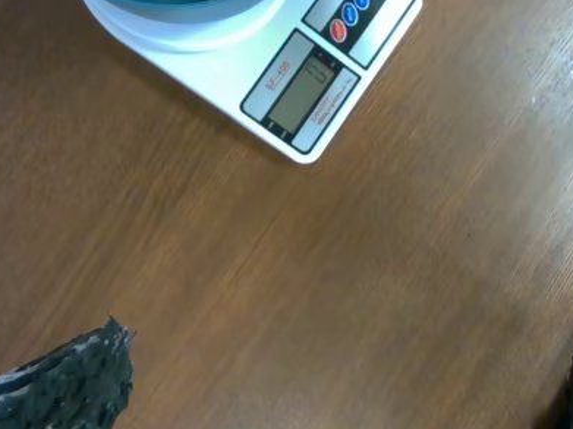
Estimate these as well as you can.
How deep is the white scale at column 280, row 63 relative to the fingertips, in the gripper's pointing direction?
~253 millimetres
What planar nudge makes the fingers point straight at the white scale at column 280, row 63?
52 millimetres to the left; 9 millimetres up
